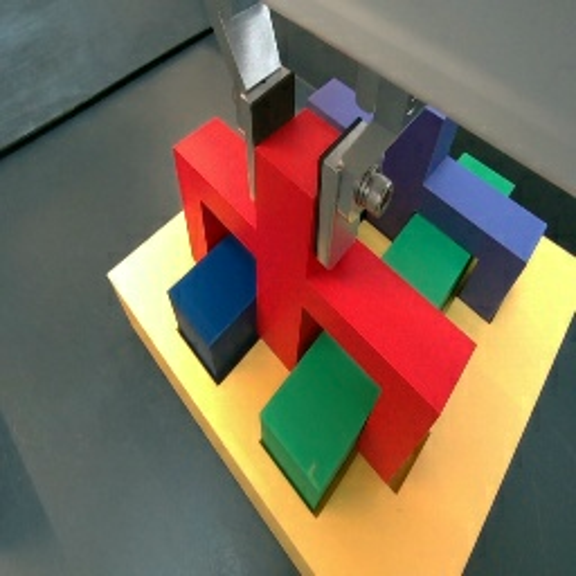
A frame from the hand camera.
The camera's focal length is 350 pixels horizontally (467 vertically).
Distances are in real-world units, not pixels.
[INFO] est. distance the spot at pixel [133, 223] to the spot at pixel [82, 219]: 5 cm
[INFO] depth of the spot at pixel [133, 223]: 32 cm
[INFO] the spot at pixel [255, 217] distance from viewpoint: 16 cm
